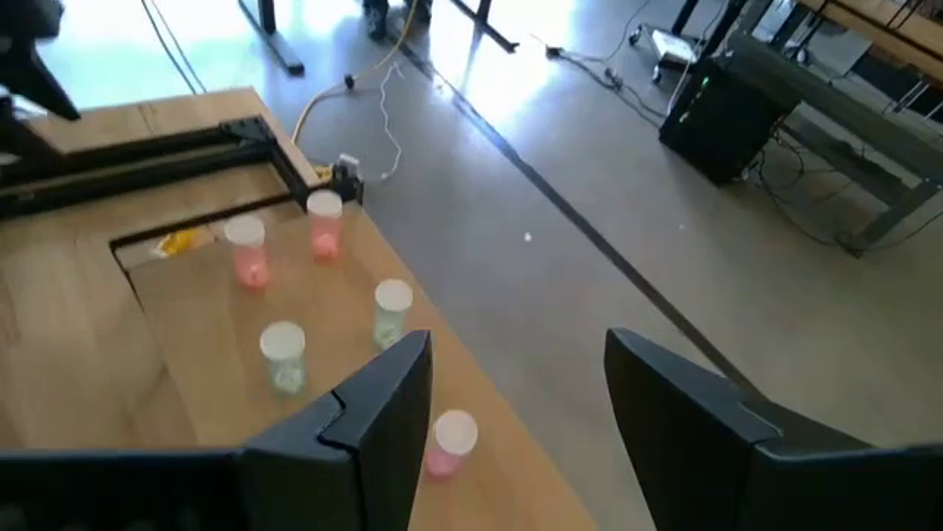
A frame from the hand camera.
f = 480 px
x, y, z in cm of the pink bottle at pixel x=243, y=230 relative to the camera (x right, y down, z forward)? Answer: [-17.2, -2.5, 34.5]
